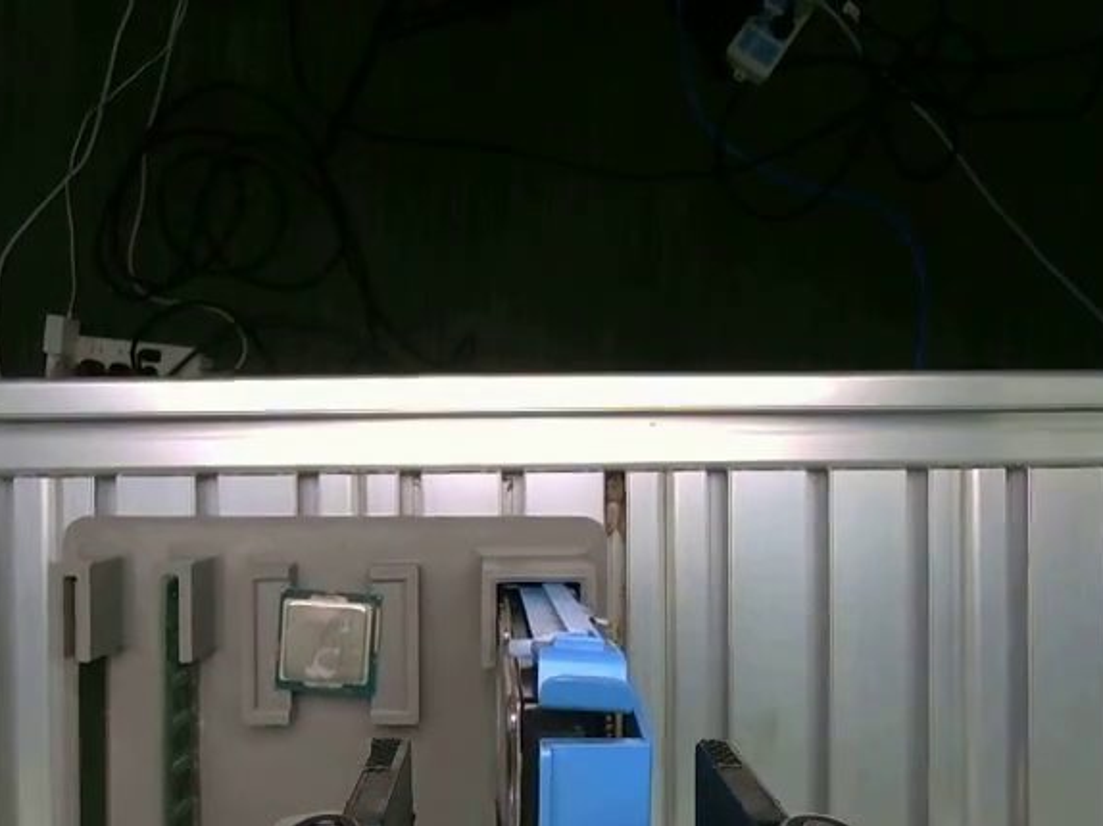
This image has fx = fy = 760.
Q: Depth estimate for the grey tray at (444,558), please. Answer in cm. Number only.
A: 28.9
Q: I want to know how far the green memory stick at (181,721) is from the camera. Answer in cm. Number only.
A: 27.0
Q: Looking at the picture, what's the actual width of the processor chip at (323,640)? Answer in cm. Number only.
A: 3.5
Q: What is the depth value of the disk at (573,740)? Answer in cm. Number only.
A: 14.0
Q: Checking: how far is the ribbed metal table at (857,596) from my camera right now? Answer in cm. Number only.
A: 29.8
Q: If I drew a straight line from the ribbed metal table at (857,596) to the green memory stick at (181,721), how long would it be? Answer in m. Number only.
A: 0.259
